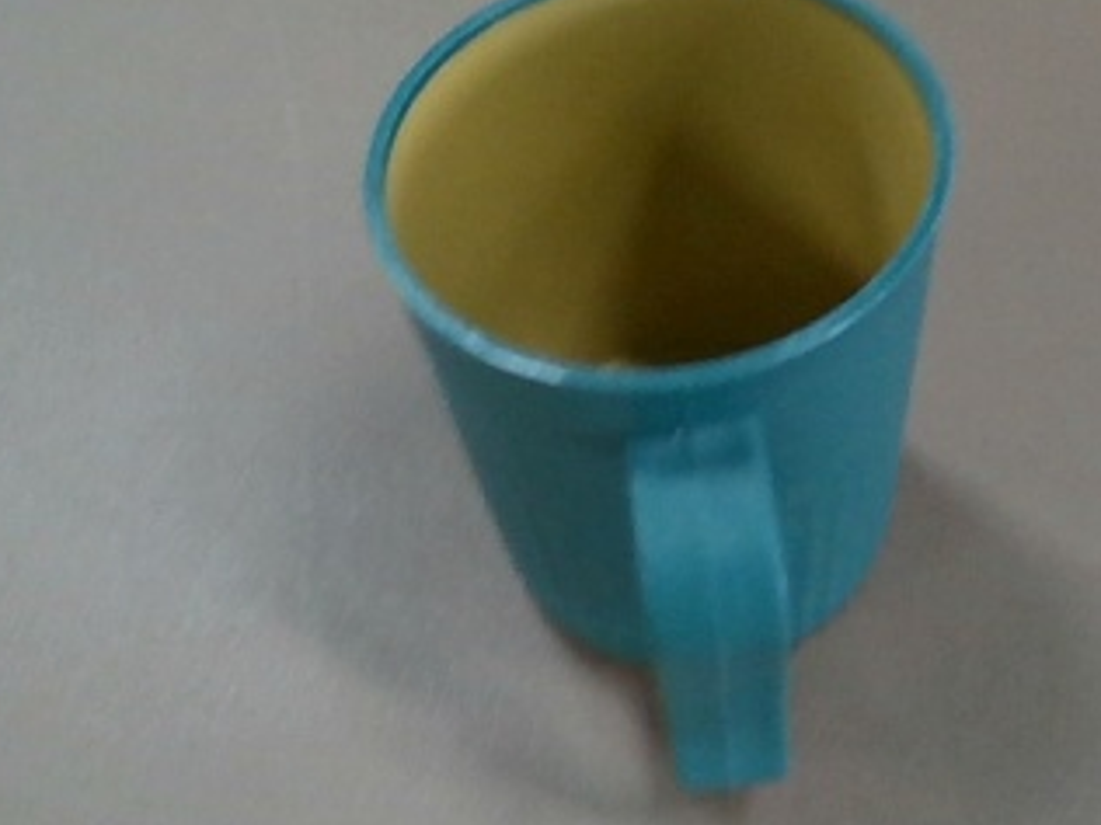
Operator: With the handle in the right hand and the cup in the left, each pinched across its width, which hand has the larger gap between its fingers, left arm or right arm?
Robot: left arm
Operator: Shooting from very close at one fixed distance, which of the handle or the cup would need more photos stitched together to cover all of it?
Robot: the cup
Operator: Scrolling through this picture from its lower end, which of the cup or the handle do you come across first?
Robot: the handle
